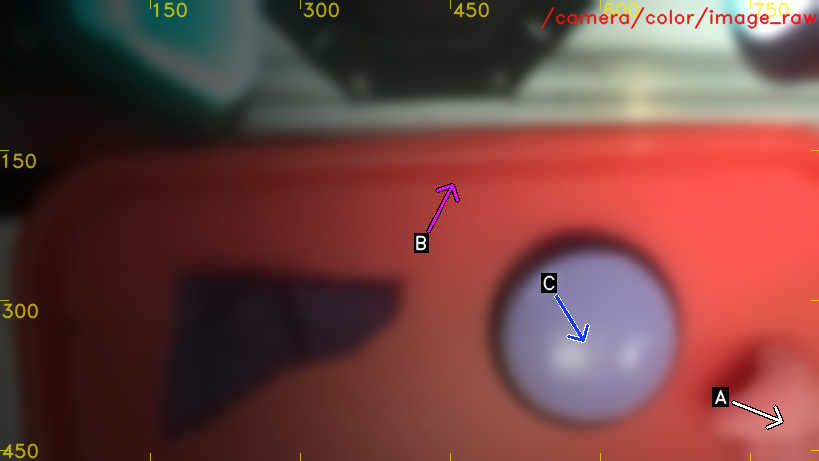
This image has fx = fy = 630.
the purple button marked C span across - 7.5 cm.
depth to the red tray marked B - 29.2 cm.
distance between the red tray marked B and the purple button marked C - 9.4 cm.
